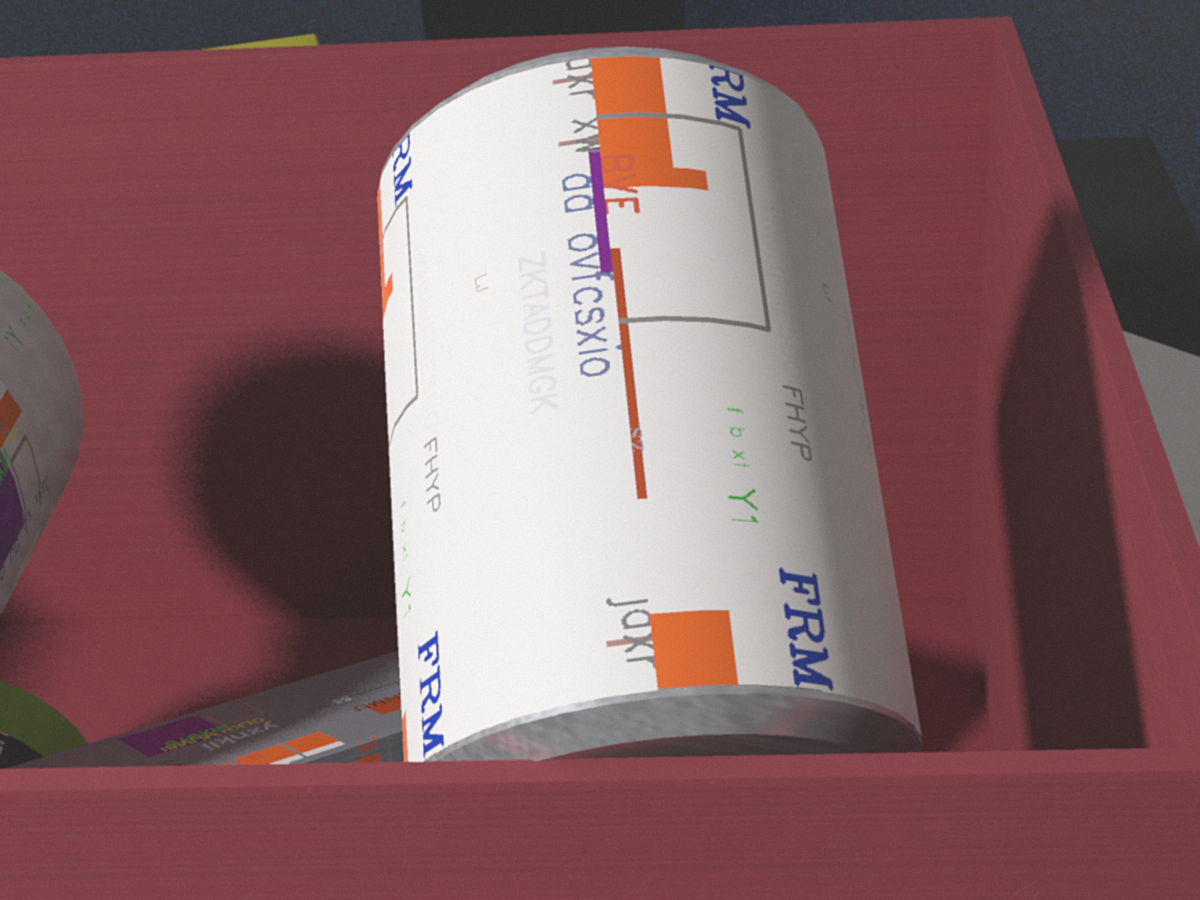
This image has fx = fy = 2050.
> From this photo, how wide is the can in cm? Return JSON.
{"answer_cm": 7.1}
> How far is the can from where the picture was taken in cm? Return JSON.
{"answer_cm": 27.8}
